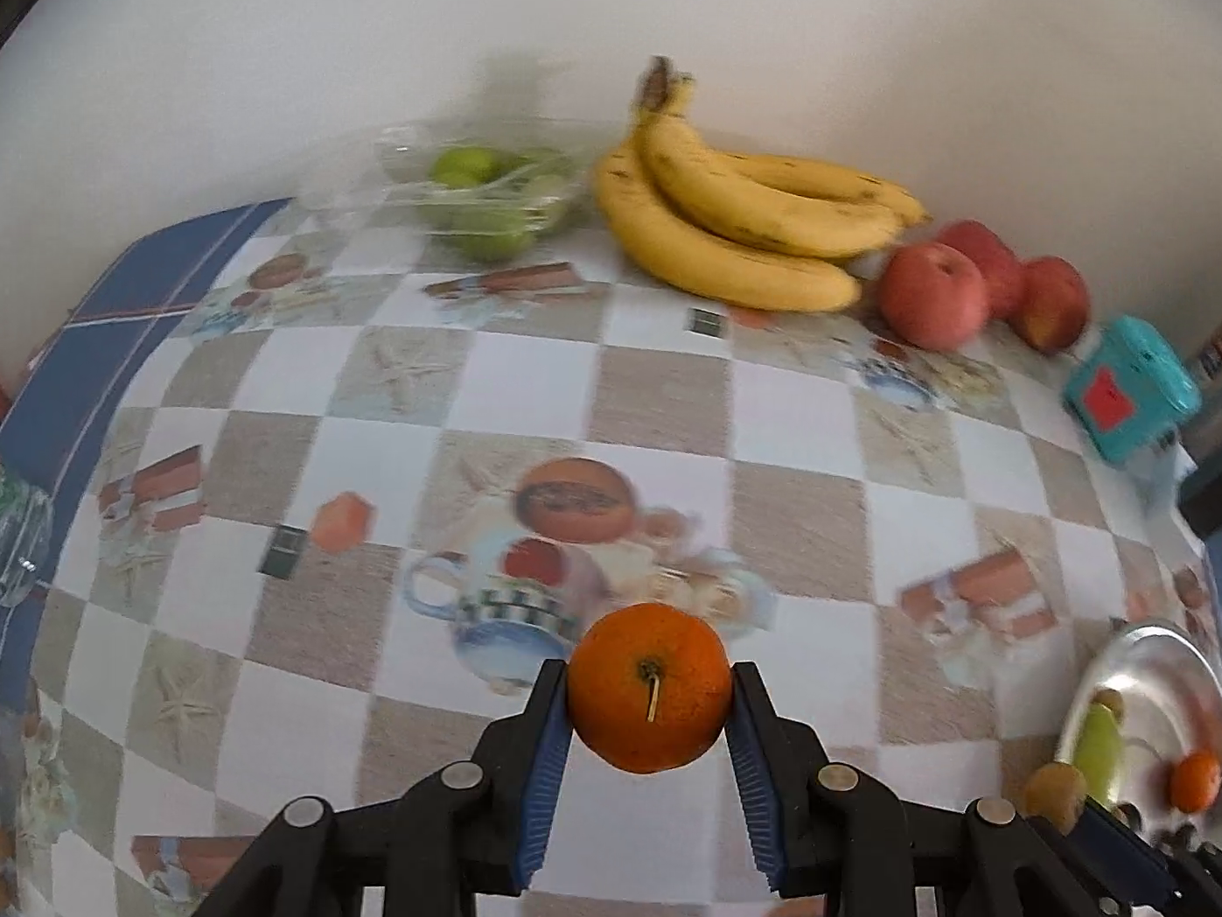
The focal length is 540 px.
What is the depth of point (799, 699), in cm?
19.8
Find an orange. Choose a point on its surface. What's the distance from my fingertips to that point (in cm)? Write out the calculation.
Where the fingertips would meet: pixel (641, 672), depth ≈ 13.1 cm
Orange: pixel (650, 673), depth ≈ 10.1 cm
Ahead = object depth - fingertip depth = 10.1 - 13.1 = -3.0 cm
Right of the fingertips ≈ 0.2 cm
Down from the fingertips ≈ -0.8 cm
Total distance = sqrt(ahead^2 + right^2 + down^2) = sqrt((-3.0)^2 + 0.2^2 + (-0.8)^2) = 3.1 cm
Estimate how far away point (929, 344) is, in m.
0.288
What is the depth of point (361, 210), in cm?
24.6
